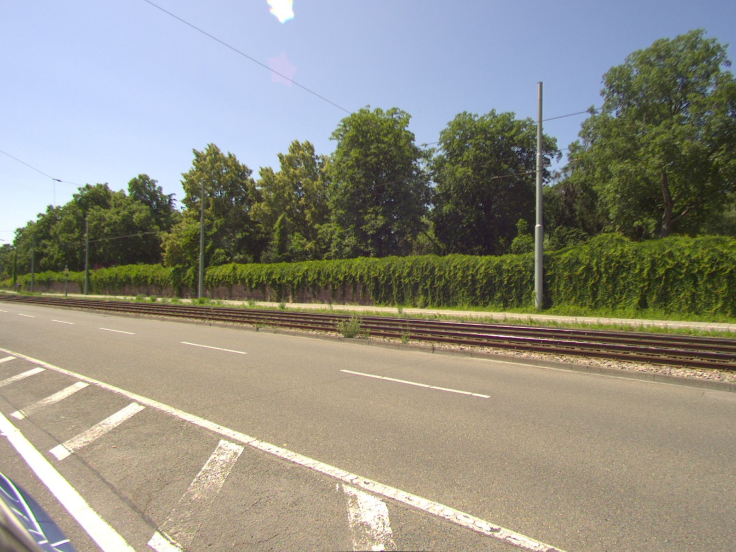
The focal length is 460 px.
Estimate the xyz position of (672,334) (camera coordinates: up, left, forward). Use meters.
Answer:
(-1.67, -8.96, 13.14)

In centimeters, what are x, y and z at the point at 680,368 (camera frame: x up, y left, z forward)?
(-165, -571, 817)

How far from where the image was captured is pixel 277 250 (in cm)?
3825

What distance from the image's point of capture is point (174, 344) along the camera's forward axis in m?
12.0

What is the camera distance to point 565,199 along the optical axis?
40.8 meters

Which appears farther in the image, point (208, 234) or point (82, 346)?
point (208, 234)

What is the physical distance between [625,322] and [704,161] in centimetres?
1132

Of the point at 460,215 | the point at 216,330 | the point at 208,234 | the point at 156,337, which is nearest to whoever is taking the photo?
the point at 156,337

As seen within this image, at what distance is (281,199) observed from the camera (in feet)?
157

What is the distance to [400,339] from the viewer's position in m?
13.0

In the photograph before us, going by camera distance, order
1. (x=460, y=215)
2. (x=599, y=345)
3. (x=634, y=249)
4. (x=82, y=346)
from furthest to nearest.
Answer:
1. (x=460, y=215)
2. (x=634, y=249)
3. (x=82, y=346)
4. (x=599, y=345)

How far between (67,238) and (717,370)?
80.8 meters

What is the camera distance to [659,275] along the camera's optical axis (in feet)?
57.9

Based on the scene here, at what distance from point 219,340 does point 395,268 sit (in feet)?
50.8

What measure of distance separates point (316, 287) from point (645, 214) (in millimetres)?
20363

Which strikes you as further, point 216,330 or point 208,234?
point 208,234

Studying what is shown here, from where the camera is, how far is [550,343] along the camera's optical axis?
11.7 metres

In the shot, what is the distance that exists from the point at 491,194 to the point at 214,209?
28.2 meters

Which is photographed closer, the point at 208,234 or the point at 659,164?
the point at 659,164

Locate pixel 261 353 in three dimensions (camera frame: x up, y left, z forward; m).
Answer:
(-1.67, 2.35, 10.30)

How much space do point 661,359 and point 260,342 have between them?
9412 mm

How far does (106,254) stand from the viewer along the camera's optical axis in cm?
6291

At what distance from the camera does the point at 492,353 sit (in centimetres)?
1001
